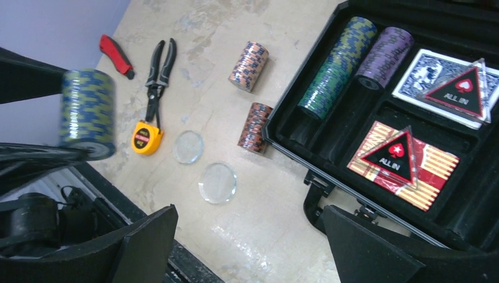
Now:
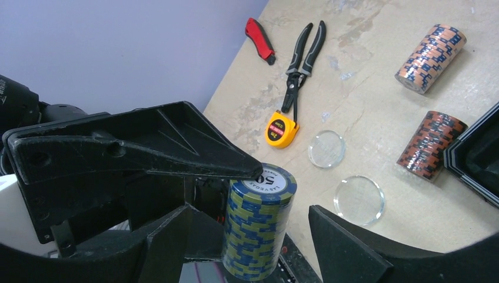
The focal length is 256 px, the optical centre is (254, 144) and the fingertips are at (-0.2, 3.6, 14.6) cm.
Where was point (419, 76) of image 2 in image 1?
[242, 78]
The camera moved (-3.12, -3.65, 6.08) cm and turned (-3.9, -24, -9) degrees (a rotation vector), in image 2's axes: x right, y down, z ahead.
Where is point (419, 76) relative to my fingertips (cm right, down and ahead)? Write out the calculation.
Match in image 1: (242, 78)
Lens distortion: small
Corrected for the turn = (242, 78) rotated by (3.9, 24, 9) degrees = (368, 60)
Disparity in x = 368 - 419 = -51 px
Pixels from centre = 368 - 254 = 114 px
Depth = (focal length × move right - pixels from centre × move ahead) / disparity = (256 × (-3.12) - 114 × 6.08) / (-51) = (-798.72 - 693.12) / (-51) = -1491.84 / (-51) = 29.3 cm
Right of the camera ≈ 19.2 cm
Down from the camera ≈ -7.9 cm
From the fingertips = (right, down, depth) - fingertips = (19.2, -7.9, 29.3) - (-0.2, 3.6, 14.6) = (19.4, -11.5, 14.7) cm
Would the fingertips close on that exact spot? no
